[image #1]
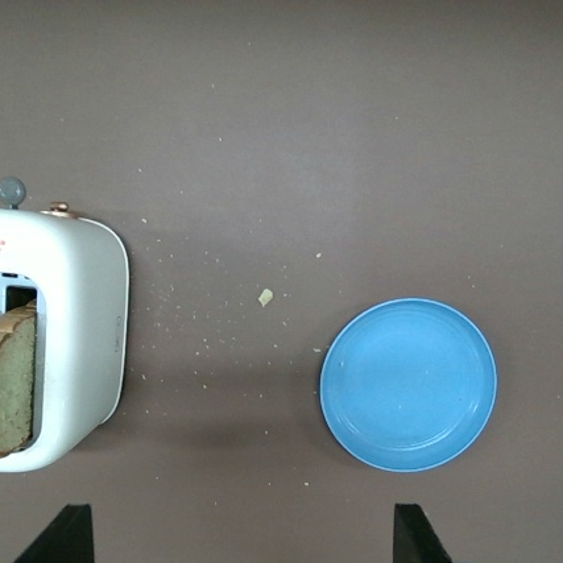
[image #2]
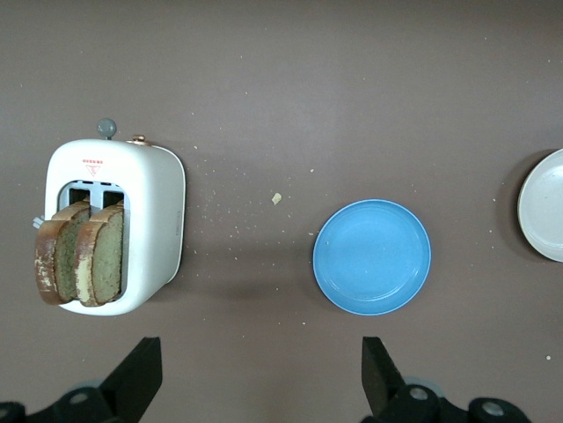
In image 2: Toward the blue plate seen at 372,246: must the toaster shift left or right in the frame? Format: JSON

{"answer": "right"}

